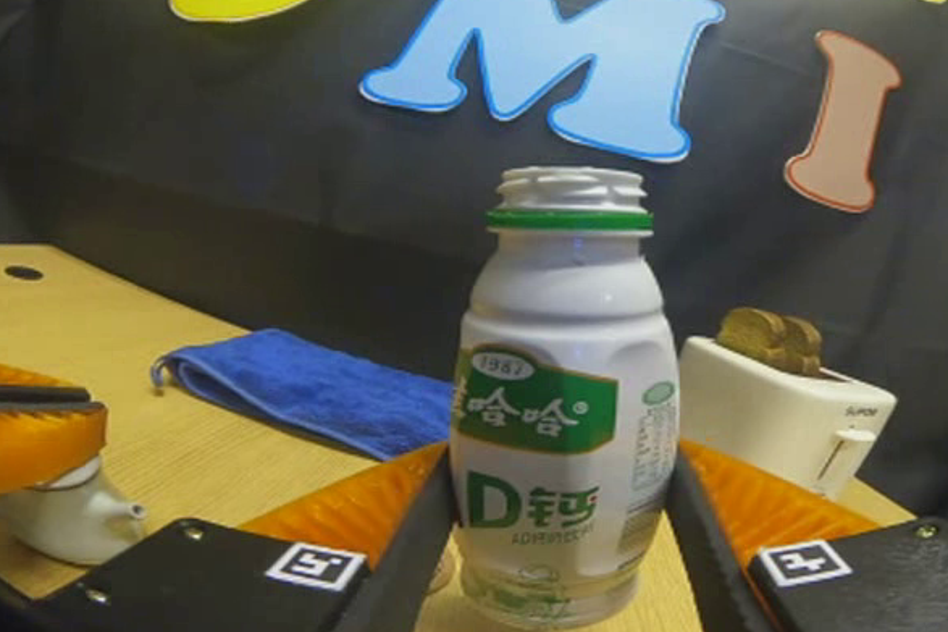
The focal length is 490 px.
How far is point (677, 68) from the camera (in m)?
0.47
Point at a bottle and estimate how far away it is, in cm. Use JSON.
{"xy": [564, 374], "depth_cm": 10.1}
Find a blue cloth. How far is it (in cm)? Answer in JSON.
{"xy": [276, 379], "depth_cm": 32.1}
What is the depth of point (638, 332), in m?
0.11
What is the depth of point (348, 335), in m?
0.51
